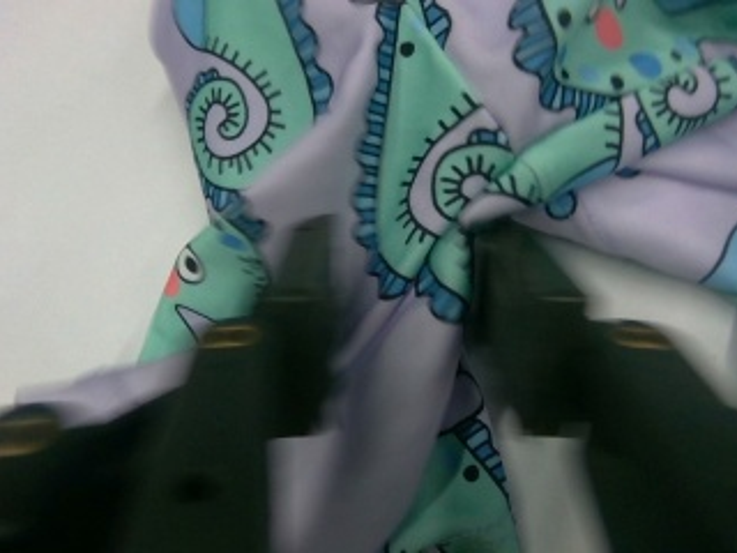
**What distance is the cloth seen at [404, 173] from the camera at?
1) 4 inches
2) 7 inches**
1

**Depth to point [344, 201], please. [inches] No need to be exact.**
4 inches

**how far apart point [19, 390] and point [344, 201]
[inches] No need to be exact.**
4 inches

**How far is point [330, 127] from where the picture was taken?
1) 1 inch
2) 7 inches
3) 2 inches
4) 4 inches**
4

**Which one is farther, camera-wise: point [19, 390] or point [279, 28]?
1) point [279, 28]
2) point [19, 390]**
2

